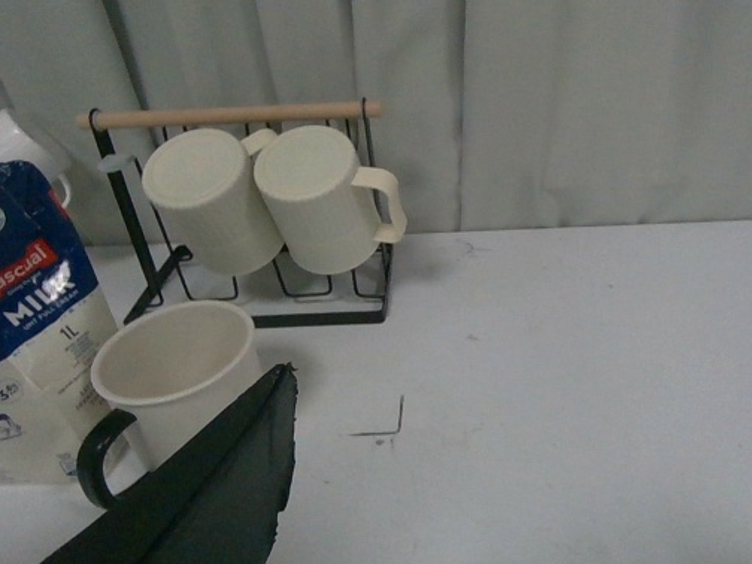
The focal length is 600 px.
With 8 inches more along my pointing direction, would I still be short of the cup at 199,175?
Yes

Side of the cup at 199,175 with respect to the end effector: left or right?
I'd say left.

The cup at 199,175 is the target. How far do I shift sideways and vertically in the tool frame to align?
Shift 7.9 inches left and 4.2 inches down.

